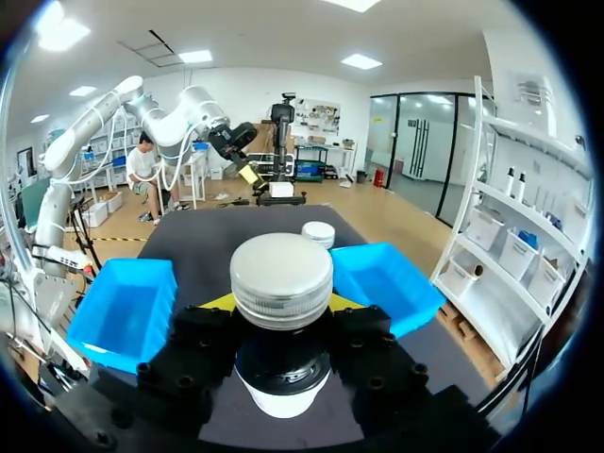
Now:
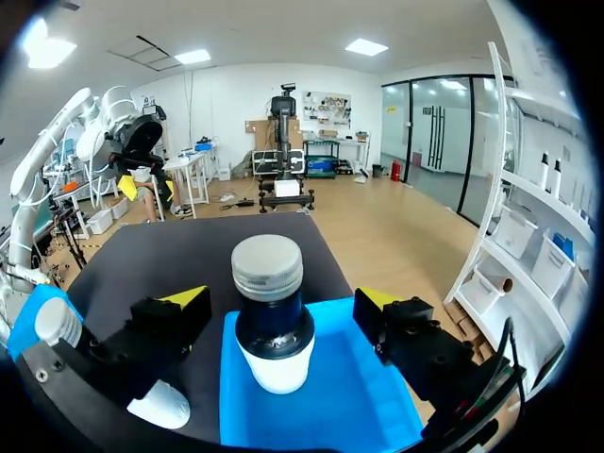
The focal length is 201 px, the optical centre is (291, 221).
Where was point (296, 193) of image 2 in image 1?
[290, 195]
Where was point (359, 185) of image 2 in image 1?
[343, 189]
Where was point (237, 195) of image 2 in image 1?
[232, 194]
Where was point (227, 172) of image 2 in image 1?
[219, 172]
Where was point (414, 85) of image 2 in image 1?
[402, 98]
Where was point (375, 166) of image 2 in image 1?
[359, 172]
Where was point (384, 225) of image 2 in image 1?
[369, 225]
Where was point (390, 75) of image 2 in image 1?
[379, 88]
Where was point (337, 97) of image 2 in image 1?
[327, 106]
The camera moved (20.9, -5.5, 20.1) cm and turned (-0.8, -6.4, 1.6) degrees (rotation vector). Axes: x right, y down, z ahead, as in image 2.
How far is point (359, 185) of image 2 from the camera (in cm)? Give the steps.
Same point in image 1: (343, 189)
Lens distortion: small
Without the rotation = (343, 189) rotated by (0.8, 6.4, -1.6) degrees = (367, 183)
Parallax in x = 367 − 359 = 8 px, too small to triangulate
Depth ≈ 351.7 cm
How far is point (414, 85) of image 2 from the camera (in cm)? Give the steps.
Same point in image 1: (402, 98)
Lens distortion: too large to triangulate
Depth ≈ 269.6 cm
